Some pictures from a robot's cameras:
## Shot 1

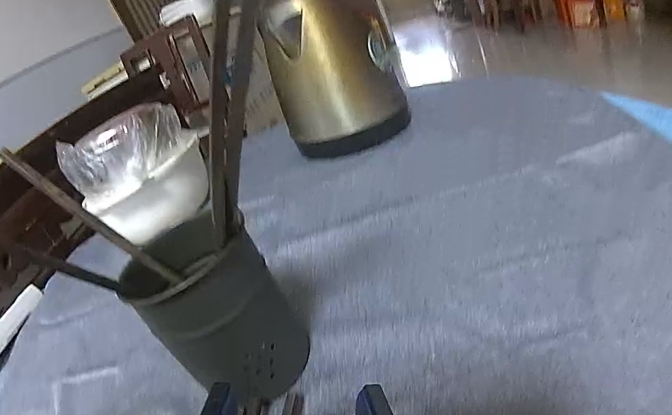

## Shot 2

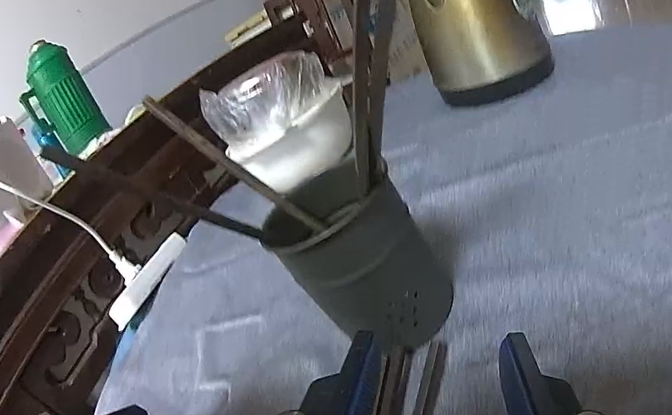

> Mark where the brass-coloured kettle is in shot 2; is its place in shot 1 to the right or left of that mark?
Left
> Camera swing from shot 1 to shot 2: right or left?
Left
